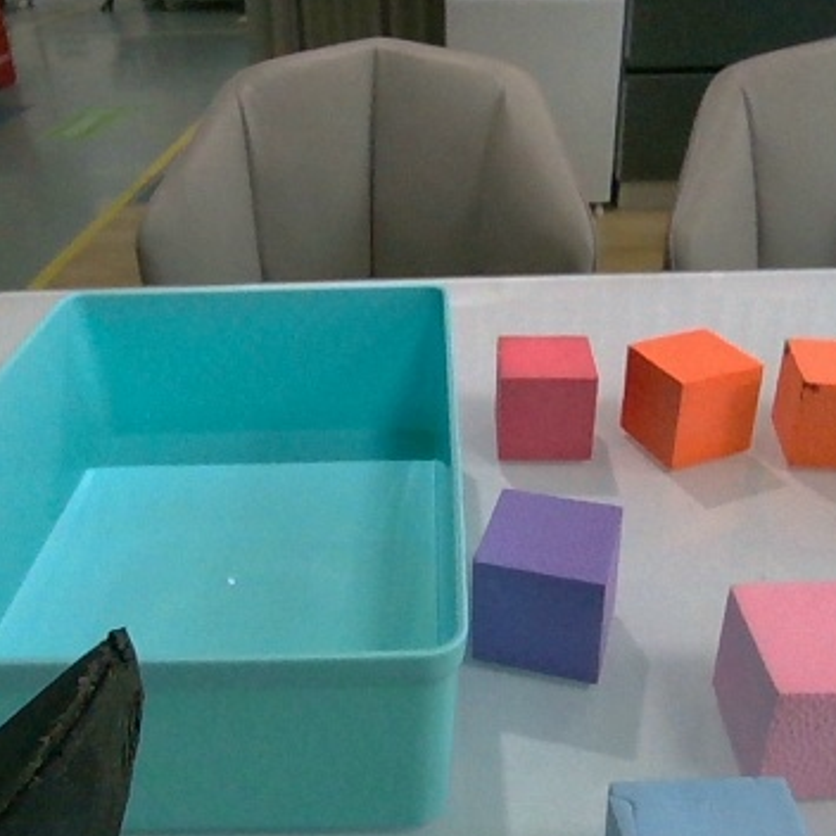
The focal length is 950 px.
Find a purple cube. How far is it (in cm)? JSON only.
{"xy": [549, 552], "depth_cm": 41.4}
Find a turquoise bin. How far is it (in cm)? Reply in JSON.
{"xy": [217, 471], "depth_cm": 59.6}
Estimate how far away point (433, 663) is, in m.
0.31
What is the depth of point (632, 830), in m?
0.29
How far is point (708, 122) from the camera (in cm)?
103.3
